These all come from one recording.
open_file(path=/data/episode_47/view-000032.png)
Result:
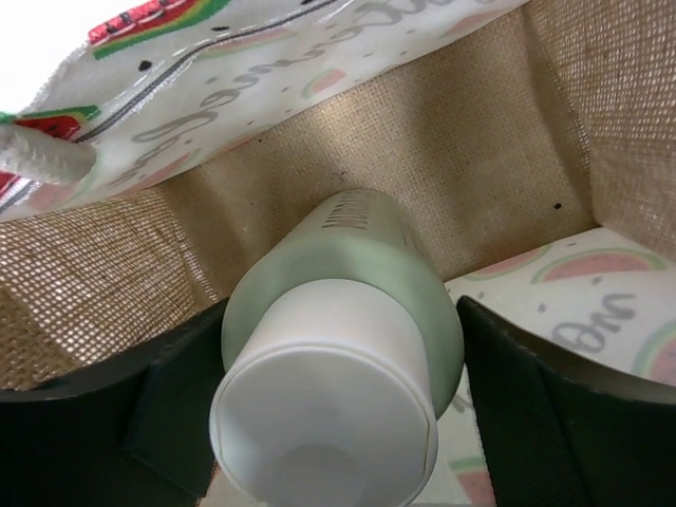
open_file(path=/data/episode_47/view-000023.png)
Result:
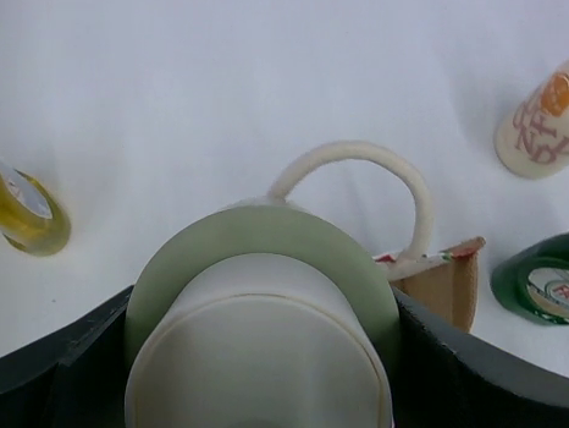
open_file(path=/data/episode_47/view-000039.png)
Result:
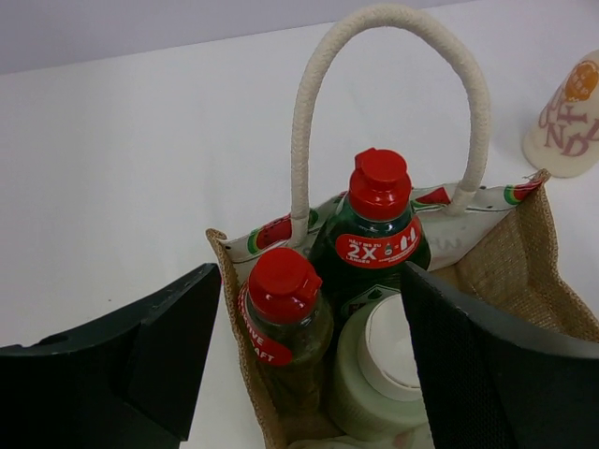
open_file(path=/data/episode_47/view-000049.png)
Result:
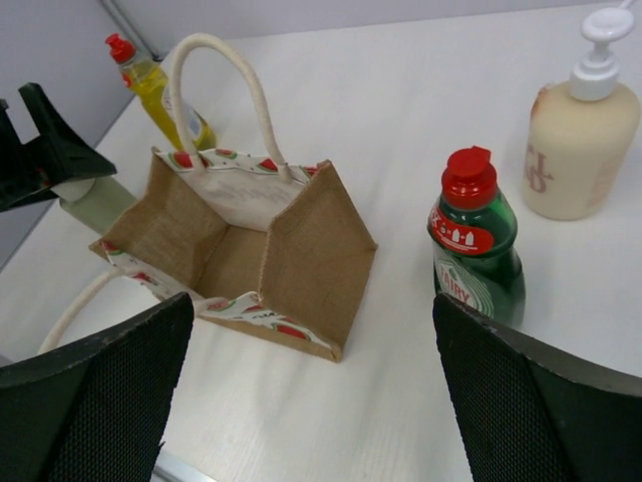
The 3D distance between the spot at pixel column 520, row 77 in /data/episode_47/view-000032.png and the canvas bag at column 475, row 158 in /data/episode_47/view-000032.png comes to 4.3 centimetres.
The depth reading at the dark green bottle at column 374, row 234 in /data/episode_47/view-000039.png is 18.5 centimetres.
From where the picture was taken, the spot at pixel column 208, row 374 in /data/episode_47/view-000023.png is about 8.3 centimetres away.
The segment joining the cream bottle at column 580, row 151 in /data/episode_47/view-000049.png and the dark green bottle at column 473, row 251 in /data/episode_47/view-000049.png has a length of 15.1 centimetres.
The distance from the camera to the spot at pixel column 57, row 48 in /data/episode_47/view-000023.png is 53.0 centimetres.
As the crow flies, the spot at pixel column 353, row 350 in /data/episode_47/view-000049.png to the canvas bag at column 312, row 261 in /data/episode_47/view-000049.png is 11.3 centimetres.
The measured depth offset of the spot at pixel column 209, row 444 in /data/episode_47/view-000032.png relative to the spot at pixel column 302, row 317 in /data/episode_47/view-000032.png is 3.2 centimetres.
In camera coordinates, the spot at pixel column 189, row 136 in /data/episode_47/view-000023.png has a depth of 50.8 centimetres.
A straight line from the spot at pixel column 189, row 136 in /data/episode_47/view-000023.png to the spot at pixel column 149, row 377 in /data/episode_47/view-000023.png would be 44.6 centimetres long.
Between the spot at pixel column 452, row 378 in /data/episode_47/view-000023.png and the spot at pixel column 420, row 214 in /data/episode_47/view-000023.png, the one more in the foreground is the spot at pixel column 452, row 378 in /data/episode_47/view-000023.png.
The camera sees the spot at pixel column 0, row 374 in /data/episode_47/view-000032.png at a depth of 9.2 centimetres.
